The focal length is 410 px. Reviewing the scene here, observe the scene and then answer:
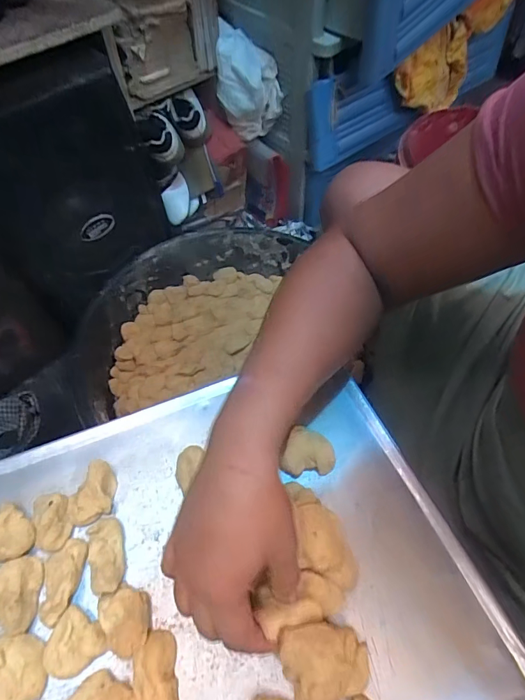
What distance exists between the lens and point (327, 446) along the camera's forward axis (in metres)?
0.372

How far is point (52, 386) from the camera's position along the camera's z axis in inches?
34.80

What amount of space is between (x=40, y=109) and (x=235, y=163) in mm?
413

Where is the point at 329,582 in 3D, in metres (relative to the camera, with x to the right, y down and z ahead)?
(0.049, 0.169, 0.301)

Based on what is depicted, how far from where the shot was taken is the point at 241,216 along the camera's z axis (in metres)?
1.111

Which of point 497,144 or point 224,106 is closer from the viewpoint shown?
point 497,144

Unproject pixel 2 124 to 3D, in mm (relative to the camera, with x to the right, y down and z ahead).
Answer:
(-360, -313, 574)

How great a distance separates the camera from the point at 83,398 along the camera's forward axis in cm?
70.8

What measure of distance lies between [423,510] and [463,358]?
19.6 centimetres

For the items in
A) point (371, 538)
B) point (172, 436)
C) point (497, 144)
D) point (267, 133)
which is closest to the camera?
point (497, 144)

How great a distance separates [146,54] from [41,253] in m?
0.402

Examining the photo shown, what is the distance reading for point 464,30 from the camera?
845 mm

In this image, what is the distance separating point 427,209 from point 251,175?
2.451 feet

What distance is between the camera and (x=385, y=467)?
1.232 feet

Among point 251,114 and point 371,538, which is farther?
point 251,114

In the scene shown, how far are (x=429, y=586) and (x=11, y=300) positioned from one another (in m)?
0.761

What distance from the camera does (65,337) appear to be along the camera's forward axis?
0.849 m

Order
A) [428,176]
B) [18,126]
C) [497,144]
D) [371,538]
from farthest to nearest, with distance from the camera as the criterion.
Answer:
[18,126] → [371,538] → [428,176] → [497,144]

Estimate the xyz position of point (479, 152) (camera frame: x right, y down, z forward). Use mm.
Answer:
(134, -122, 256)

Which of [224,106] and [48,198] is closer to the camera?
[48,198]

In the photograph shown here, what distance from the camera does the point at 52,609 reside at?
30.3 cm

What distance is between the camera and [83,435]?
39.2cm

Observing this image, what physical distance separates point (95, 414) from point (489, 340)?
0.605 meters
